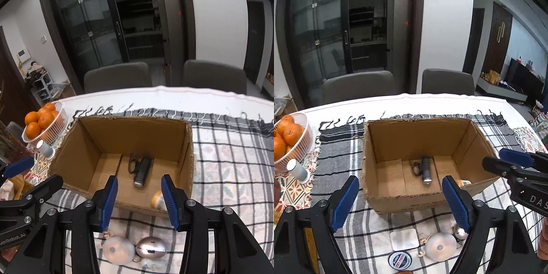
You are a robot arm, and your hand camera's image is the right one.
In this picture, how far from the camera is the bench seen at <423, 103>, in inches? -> 22.6 inches
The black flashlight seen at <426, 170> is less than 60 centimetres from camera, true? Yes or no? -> Yes
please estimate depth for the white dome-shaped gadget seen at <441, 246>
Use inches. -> 7.3 inches
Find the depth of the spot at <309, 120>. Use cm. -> 44.4 centimetres
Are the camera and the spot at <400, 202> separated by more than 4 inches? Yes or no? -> Yes
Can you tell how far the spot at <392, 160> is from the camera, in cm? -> 33.8 centimetres
